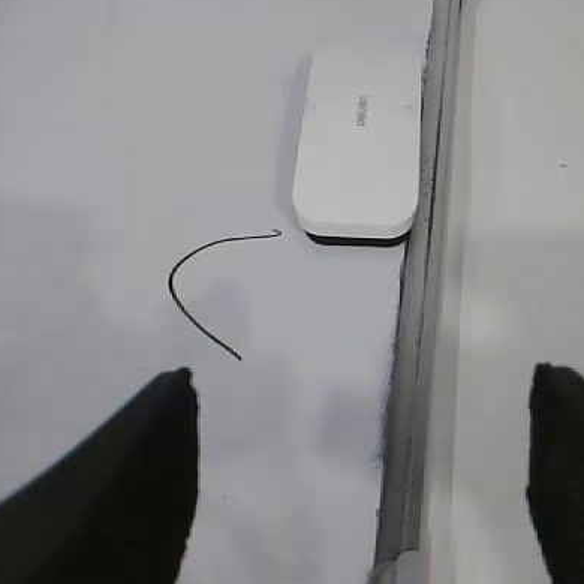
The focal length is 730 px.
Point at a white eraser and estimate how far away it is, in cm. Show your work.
Location: (358, 153)
Opposite edges: (300, 143), (418, 147)
Size in pixels = √((418 - 300)² + (147 - 143)²) = 118 px
Physical size ≈ 6.0 cm
Depth = focal length · physical size / size in pixels = 730 · 6.0 / 118 = 37.1 cm
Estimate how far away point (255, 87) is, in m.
0.437
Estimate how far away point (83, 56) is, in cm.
45.5
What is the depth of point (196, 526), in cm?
28.5
